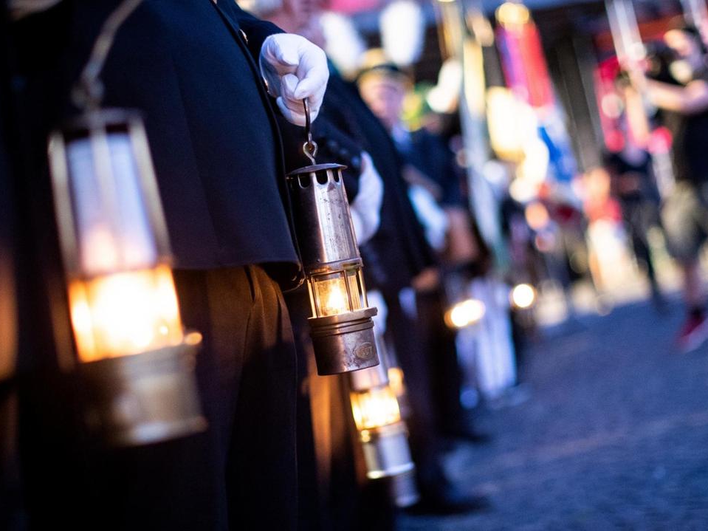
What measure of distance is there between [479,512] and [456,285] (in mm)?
1615

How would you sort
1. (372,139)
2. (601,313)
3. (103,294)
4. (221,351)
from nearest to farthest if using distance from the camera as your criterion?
(103,294) → (221,351) → (372,139) → (601,313)

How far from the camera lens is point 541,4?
1298 centimetres

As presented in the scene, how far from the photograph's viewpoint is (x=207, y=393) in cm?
106

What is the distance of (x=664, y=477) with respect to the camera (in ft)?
7.49

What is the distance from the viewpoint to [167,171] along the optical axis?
988mm

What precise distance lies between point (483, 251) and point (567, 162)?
13.6ft

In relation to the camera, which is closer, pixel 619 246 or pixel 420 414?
pixel 420 414

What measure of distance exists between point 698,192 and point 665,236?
1.65 meters

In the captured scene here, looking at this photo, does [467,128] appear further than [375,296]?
Yes

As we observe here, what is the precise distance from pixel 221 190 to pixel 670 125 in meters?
4.40

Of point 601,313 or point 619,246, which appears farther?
point 619,246

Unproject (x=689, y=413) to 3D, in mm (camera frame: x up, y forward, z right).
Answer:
(-585, 2988, 1332)

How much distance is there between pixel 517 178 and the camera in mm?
5893

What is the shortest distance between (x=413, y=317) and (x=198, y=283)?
1835 millimetres

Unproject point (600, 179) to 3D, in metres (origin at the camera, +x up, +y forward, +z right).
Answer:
(1.14, 10.03, 3.28)

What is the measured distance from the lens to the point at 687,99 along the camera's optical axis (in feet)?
14.9

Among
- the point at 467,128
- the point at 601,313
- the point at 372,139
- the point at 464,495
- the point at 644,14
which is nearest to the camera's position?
the point at 372,139

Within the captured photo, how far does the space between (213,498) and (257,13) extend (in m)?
1.78

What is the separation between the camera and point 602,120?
46.2 ft

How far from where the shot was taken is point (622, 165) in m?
7.37

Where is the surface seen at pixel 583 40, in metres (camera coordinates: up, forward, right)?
(4.40, 14.79, 4.50)

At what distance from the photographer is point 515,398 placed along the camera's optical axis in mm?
4744
